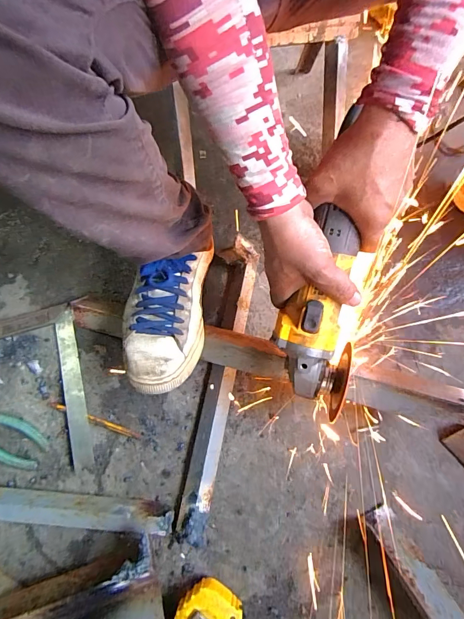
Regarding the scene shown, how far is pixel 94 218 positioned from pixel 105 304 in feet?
0.885

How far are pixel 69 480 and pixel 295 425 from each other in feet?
1.005

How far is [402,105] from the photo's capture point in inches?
10.74

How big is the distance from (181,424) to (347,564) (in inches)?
9.91

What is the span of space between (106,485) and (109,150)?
414 millimetres

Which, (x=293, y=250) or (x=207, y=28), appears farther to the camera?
(x=293, y=250)

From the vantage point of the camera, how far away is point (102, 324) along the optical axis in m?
0.527

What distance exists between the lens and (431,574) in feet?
1.325

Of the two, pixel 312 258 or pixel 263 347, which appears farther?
pixel 263 347

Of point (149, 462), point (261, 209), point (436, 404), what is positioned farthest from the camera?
point (149, 462)

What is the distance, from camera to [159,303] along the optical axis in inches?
17.65

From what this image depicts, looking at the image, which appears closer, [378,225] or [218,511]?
[378,225]

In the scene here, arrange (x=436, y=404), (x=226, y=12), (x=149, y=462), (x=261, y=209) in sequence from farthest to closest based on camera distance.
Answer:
(x=149, y=462) > (x=436, y=404) > (x=261, y=209) > (x=226, y=12)

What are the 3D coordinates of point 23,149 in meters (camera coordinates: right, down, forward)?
(-0.118, -0.090, 0.195)

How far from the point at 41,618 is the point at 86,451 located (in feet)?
0.542

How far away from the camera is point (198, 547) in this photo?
0.435 metres

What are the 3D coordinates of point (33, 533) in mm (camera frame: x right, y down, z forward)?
(-252, 283, 452)

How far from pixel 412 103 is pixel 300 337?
0.224 meters

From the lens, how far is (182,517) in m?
0.436

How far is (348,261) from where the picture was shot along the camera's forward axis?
36.7 cm

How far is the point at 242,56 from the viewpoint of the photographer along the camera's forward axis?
0.256m

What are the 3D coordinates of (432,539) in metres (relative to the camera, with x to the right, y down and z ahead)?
(0.228, 0.261, 0.416)

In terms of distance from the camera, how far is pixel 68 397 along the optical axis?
0.505 meters
